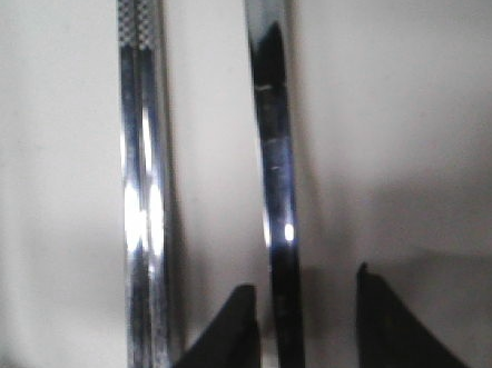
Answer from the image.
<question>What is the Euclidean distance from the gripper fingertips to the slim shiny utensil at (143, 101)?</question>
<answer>2.4in.</answer>
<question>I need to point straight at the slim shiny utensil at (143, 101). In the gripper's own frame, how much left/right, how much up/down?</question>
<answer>1.5in left, then 1.7in up.</answer>
